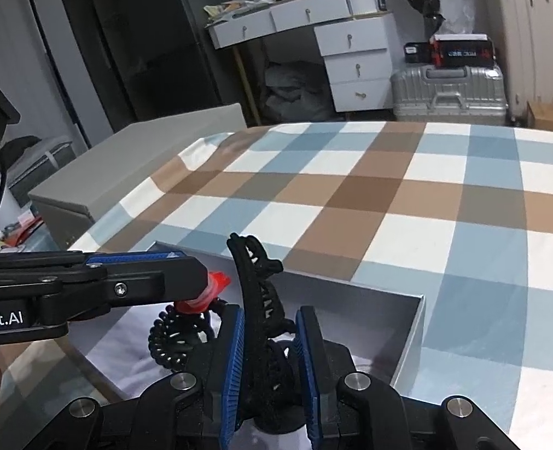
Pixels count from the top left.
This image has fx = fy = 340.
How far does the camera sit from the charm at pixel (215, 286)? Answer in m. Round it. Approx. 0.16 m
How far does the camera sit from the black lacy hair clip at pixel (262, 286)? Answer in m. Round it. Approx. 0.14 m
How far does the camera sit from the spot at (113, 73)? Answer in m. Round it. Approx. 2.22 m
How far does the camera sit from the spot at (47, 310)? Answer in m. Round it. Approx. 0.08 m
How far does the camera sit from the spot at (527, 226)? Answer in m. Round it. Approx. 0.22 m
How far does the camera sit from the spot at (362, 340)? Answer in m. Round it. Approx. 0.17 m
